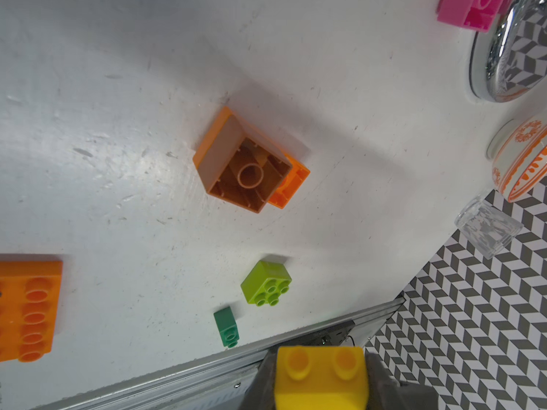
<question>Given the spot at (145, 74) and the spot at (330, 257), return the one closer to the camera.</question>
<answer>spot at (145, 74)</answer>
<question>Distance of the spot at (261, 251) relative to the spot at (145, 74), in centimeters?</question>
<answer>14.5</answer>
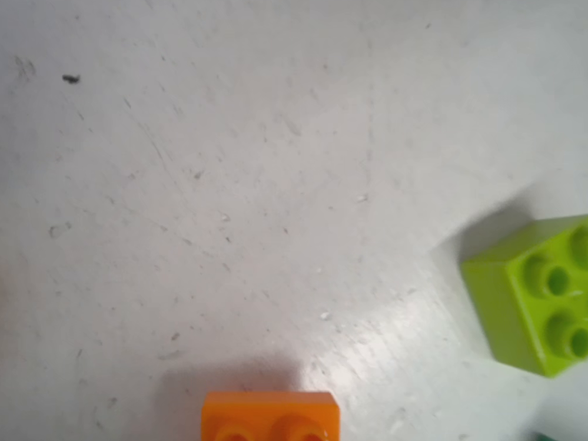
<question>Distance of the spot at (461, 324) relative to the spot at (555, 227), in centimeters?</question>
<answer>3.6</answer>
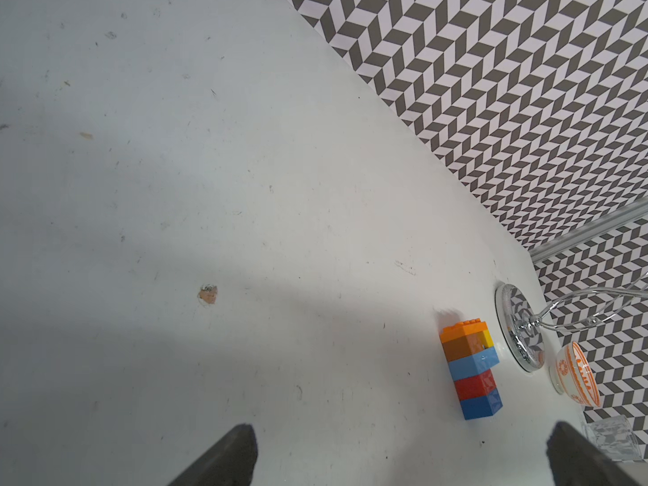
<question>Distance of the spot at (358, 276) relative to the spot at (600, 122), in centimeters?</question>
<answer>58.7</answer>
